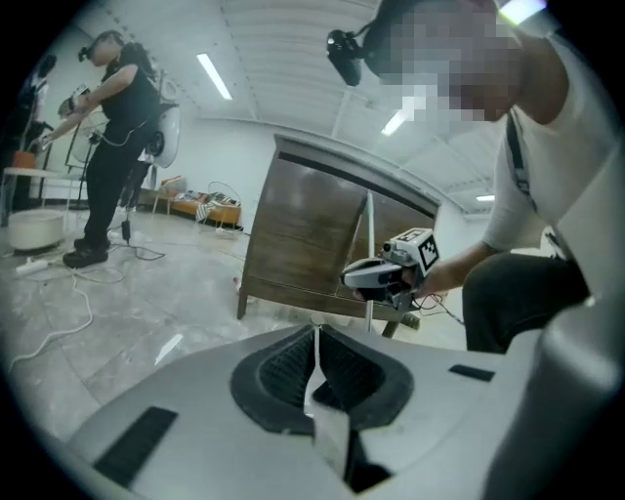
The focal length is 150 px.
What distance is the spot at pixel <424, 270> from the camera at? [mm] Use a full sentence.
Relative to the camera, the spot at pixel <424, 270> sits at a depth of 225mm.

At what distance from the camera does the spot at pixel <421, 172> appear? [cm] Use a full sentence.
The distance from the camera to the spot at pixel <421, 172> is 317.3cm.

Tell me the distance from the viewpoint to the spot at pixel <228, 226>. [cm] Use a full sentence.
In this image, the depth of the spot at pixel <228, 226> is roughly 297.8cm.

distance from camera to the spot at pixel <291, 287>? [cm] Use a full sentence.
In camera coordinates, the spot at pixel <291, 287> has a depth of 56.8cm.

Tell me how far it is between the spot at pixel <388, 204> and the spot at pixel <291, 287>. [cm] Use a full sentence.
The distance from the spot at pixel <388, 204> to the spot at pixel <291, 287> is 52.1cm.

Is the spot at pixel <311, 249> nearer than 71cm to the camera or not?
yes

